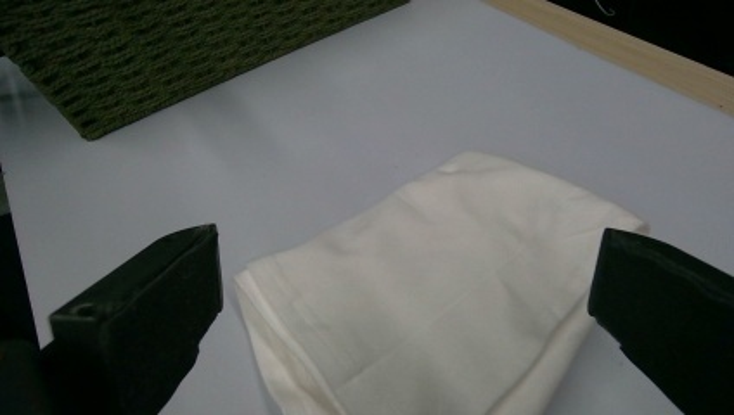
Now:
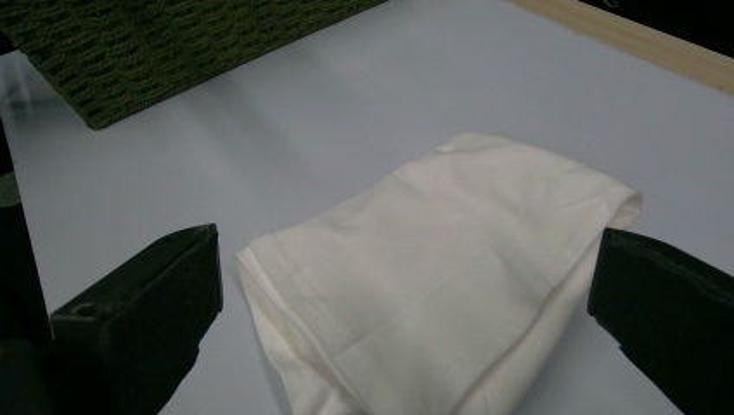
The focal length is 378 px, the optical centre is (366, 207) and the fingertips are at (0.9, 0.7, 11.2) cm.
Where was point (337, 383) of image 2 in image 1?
out of view
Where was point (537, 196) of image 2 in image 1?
[542, 223]
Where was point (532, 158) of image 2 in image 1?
[537, 183]
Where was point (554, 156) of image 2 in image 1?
[560, 182]
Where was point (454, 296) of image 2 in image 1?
[458, 326]
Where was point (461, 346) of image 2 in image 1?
[466, 380]
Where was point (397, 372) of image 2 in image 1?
[400, 407]
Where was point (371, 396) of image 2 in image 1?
out of view
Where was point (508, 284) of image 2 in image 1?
[513, 315]
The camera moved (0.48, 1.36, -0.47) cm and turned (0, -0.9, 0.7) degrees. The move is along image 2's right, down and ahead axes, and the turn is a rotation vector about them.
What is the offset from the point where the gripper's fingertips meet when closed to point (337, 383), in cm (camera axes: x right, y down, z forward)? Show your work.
In image 1: out of view, so can't triangulate
Depth by eye: about 18.5 cm
Right of the camera = (x - centre x) * depth / focal length = (337 - 366) * 18.5 / 378 = -1.4 cm
Down from the camera = (y - centre y) * depth / focal length = (383 - 207) * 18.5 / 378 = 8.6 cm
Offset = (right, down, depth) - fingertips = (-1.4, 8.6, 18.5) - (0.9, 0.7, 11.2) = (-2.3, 7.9, 7.3) cm
Would closing now pinch that exact spot? no
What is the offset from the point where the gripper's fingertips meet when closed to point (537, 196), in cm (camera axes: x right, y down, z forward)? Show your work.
In image 1: (542, 223)
Lens distortion: small
Corrected for the turn = (542, 223) rotated by (0, 0.9, -0.7) degrees = (549, 221)
Parallax in y = 221 - 196 = 25 px
Pixels from centre = 221 - 207 = 14 px
Depth = (focal length * move down - pixels from centre * move ahead) / parallax = (378 * 1.36 - 14 * (-0.47)) / 25 = (514.08 - (-6.58)) / 25 = 520.66 / 25 = 20.8 cm
Right of the camera = (x - centre x) * depth / focal length = (537 - 366) * 20.8 / 378 = 9.4 cm
Down from the camera = (y - centre y) * depth / focal length = (196 - 207) * 20.8 / 378 = -0.6 cm
Offset = (right, down, depth) - fingertips = (9.4, -0.6, 20.8) - (0.9, 0.7, 11.2) = (8.5, -1.3, 9.6) cm
Would closing now pinch that exact spot? no
